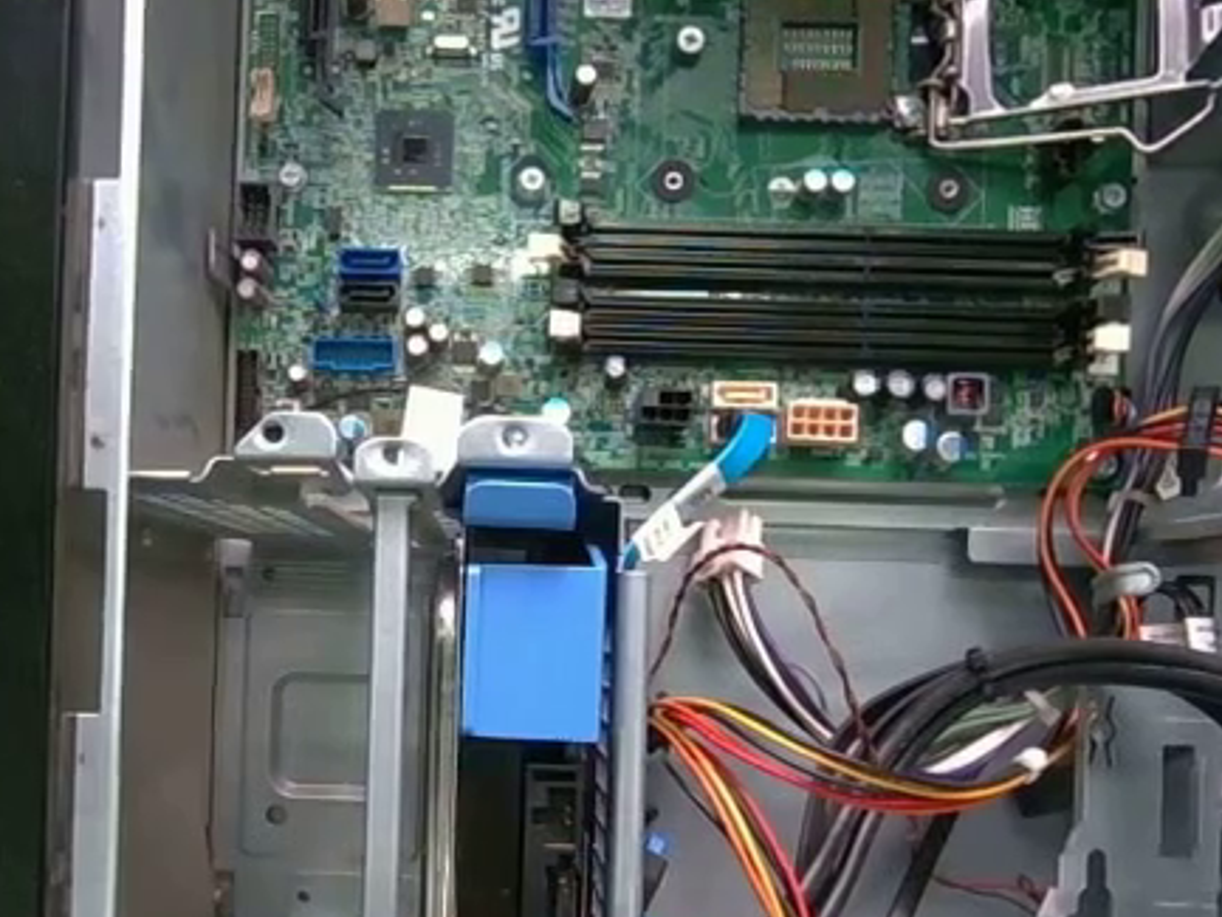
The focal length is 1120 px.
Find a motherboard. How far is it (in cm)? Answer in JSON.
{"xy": [608, 173], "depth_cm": 30.8}
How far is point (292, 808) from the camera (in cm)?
32.4
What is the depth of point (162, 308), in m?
0.255
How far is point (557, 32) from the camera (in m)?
0.308
